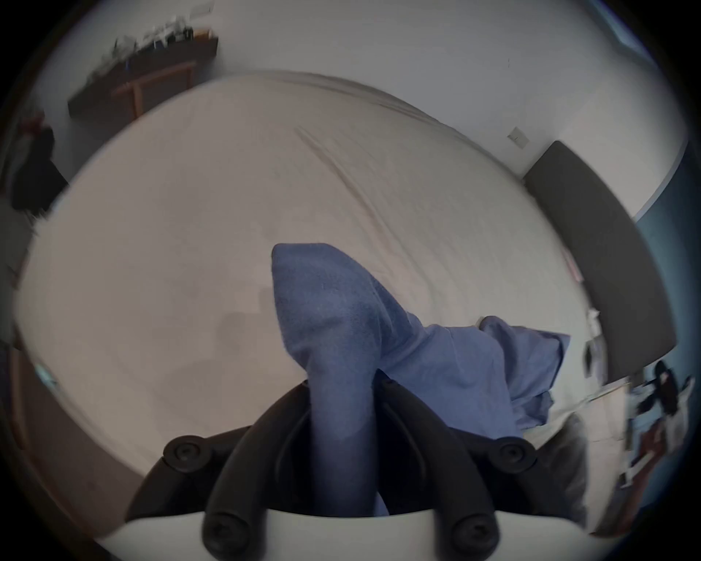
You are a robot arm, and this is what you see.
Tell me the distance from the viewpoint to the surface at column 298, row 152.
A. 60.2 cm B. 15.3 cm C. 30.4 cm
C. 30.4 cm
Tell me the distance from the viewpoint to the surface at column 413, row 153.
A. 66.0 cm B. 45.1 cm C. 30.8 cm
B. 45.1 cm
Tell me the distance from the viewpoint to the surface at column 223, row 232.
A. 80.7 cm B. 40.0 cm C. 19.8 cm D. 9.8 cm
C. 19.8 cm
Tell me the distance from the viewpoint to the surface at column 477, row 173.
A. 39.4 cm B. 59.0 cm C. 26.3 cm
B. 59.0 cm
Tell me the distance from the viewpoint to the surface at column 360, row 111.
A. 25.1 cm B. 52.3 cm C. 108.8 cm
B. 52.3 cm
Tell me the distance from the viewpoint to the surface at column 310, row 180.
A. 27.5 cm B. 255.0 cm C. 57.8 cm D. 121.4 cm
A. 27.5 cm
